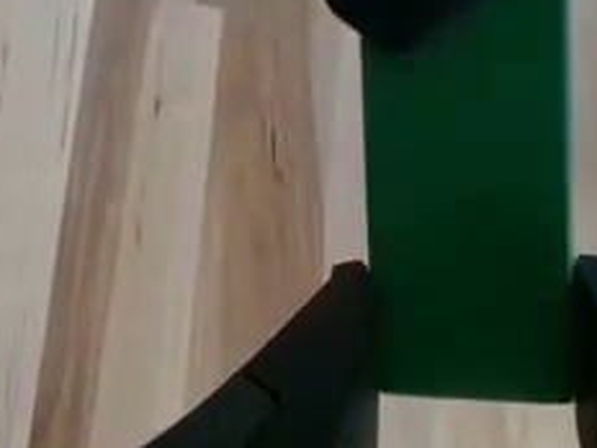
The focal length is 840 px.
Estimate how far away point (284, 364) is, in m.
0.076
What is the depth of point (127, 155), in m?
0.277
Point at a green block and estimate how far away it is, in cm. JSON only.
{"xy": [467, 96], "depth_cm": 10.3}
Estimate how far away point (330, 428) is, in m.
0.065
